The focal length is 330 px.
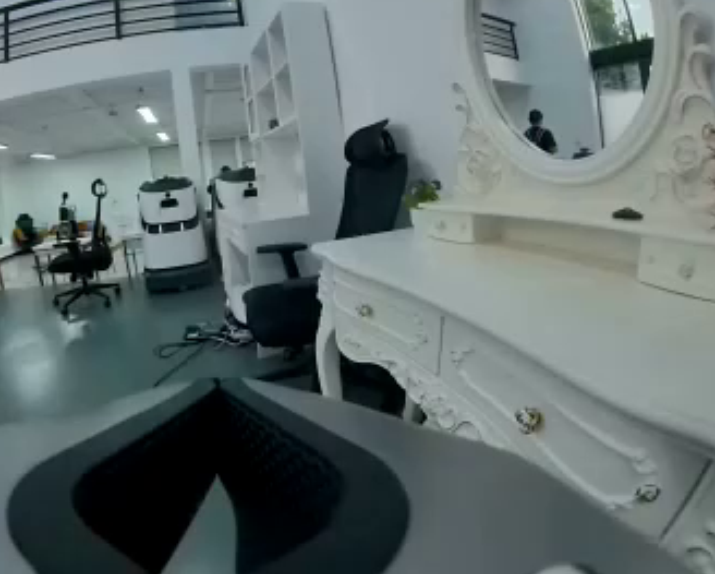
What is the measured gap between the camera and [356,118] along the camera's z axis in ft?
4.936

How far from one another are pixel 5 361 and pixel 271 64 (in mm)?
2578

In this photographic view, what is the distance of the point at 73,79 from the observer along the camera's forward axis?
2.191 metres

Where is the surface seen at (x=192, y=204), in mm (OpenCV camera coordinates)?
(-1448, -732, 2642)

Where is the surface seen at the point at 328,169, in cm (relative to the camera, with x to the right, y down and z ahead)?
(-12.8, -59.7, 164.3)

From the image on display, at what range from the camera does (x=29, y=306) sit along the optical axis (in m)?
2.113

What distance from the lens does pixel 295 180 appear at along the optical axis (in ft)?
7.265

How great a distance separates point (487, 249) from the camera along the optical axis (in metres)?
0.798

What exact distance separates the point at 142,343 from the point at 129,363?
232mm

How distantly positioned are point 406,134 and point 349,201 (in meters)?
0.404

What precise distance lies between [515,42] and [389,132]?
2.235ft

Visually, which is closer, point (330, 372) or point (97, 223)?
point (330, 372)

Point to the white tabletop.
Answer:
[622, 326]

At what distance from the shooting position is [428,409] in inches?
25.20

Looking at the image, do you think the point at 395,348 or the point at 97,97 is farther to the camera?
the point at 97,97

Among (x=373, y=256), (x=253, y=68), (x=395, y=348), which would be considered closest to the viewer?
(x=395, y=348)

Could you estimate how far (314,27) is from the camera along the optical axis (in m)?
1.423

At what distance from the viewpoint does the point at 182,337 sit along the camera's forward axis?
1.886m
